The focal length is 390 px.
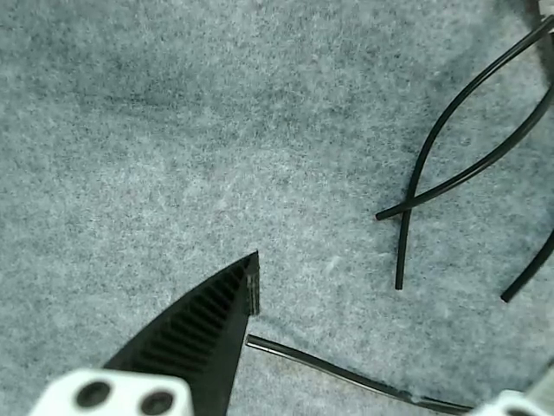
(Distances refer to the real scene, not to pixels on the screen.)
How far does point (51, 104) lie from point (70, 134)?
1.6 centimetres

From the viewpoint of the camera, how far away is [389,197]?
0.181 m

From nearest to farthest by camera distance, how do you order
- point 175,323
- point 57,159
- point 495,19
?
point 175,323 < point 495,19 < point 57,159

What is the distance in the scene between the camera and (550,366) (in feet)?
0.603

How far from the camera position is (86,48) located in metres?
0.177

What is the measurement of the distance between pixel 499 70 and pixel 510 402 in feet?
0.481

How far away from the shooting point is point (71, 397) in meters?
0.068

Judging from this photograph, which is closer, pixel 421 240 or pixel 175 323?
pixel 175 323

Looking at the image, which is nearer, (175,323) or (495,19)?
(175,323)

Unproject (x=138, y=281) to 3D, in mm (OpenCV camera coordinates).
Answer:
(-69, 36, 196)

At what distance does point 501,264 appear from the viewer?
0.606 ft

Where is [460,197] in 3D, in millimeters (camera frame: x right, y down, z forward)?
(84, -5, 180)

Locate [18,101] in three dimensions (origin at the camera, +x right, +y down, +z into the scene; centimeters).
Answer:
(-12.1, -5.0, 18.3)

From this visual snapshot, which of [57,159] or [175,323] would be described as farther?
[57,159]

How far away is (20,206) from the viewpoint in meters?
0.193

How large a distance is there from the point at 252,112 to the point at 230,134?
0.047 ft

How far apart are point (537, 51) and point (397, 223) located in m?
0.093

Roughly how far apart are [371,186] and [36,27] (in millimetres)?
168

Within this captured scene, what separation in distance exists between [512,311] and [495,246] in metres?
0.034

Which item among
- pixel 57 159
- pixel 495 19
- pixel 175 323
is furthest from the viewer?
pixel 57 159

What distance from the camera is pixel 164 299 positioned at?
19.7 centimetres

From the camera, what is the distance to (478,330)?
192 millimetres

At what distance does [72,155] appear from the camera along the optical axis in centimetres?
18.7
